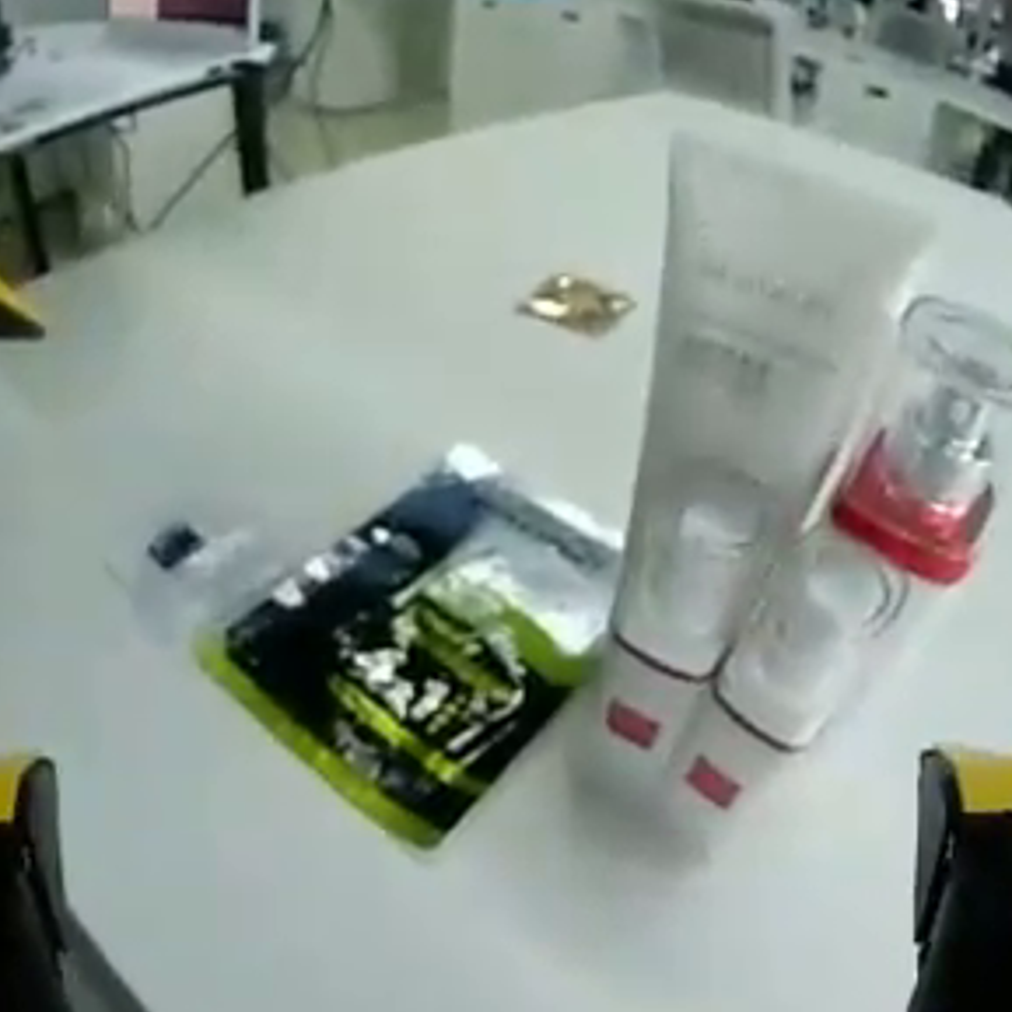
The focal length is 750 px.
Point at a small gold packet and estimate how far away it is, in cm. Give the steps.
Location: (572, 299)
Edges: (533, 289), (619, 317)
Size in pixels = √((619 - 533)² + (317 - 289)²) = 90 px
Actual size ≈ 6.2 cm
Distance = focal length × actual size / size in pixels = 750 × 6.2 / 90 = 51.7 cm
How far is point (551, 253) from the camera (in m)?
0.55
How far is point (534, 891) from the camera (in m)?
0.20
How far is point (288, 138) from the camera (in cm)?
324.3
